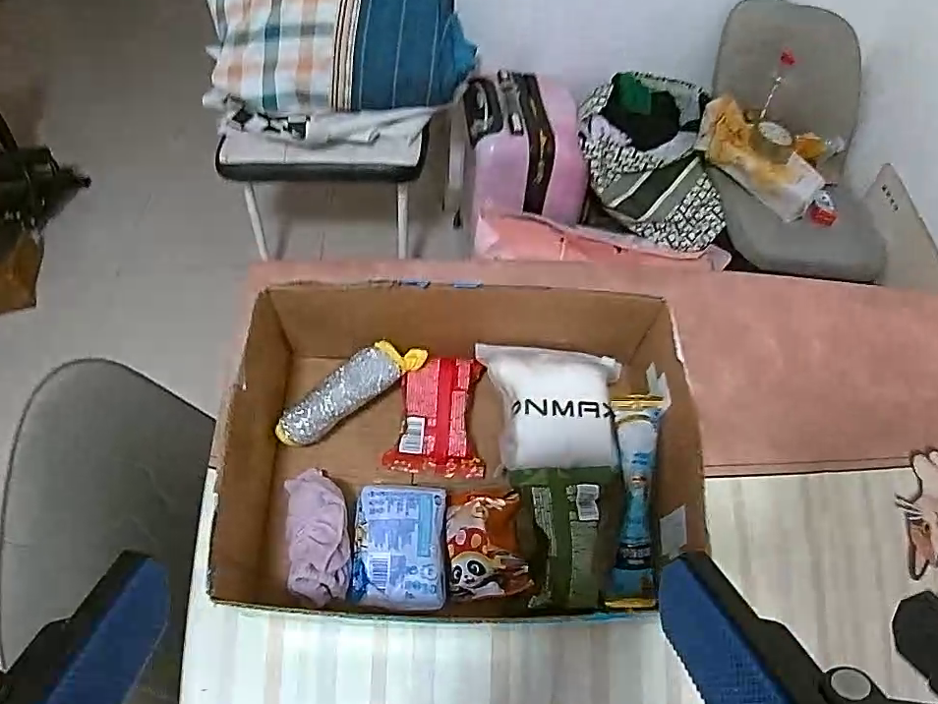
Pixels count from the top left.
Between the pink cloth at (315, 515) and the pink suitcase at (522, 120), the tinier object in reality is the pink cloth.
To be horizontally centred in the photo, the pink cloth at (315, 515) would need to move right.
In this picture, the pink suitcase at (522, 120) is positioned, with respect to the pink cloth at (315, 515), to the right.
